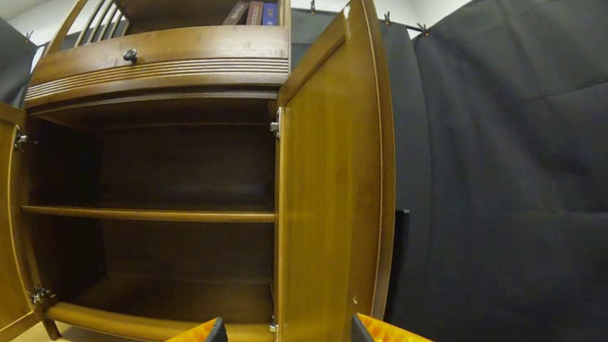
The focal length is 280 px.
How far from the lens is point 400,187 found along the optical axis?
1.047 metres

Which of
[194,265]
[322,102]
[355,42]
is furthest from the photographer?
[194,265]

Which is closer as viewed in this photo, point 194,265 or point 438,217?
point 194,265

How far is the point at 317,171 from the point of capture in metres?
0.268

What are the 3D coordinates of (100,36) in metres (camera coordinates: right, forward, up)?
(-0.636, 0.582, 0.518)

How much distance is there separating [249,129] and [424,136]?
763 mm

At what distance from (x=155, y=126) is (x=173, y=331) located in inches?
24.28

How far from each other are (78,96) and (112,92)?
0.280 ft

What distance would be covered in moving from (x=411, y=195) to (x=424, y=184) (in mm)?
82

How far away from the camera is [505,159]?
2.534 feet

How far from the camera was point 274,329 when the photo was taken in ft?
1.310

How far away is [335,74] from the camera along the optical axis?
22.6cm

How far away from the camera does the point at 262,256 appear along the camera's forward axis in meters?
0.728

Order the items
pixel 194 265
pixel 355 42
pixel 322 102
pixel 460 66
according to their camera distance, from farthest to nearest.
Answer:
pixel 460 66
pixel 194 265
pixel 322 102
pixel 355 42

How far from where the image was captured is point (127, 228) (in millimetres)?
676

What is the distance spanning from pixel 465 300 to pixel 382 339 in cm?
104.2

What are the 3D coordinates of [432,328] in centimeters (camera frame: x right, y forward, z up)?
(58.6, 90.0, -75.6)

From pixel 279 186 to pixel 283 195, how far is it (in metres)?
0.018

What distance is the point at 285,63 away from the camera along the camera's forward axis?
45.3cm

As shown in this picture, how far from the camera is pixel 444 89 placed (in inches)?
41.13

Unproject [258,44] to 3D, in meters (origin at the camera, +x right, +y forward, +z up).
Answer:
(-0.079, 0.449, 0.269)

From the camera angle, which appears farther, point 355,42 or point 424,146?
point 424,146

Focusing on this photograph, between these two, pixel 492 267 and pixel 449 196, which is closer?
pixel 492 267
